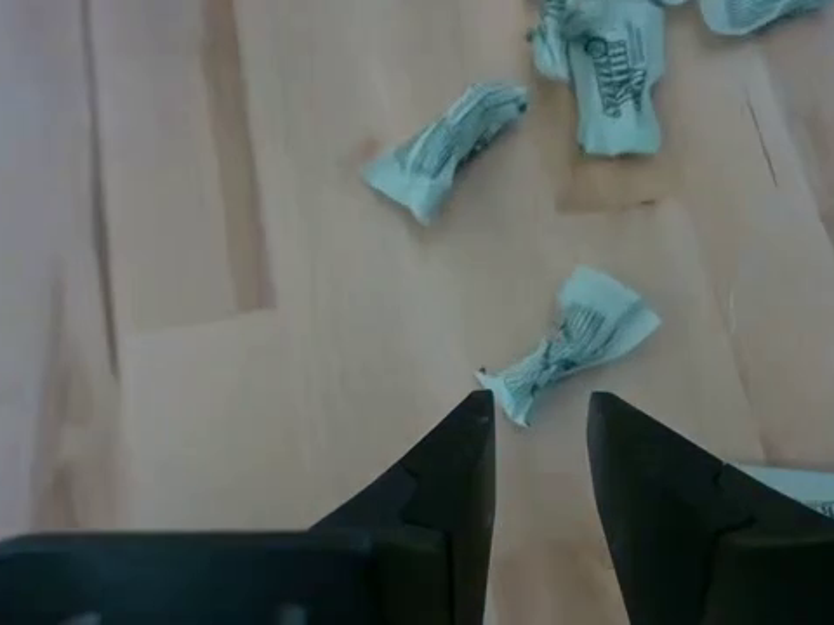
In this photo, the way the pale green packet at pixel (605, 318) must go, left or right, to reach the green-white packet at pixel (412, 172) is left.
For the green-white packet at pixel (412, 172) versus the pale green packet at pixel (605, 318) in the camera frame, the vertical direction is up.
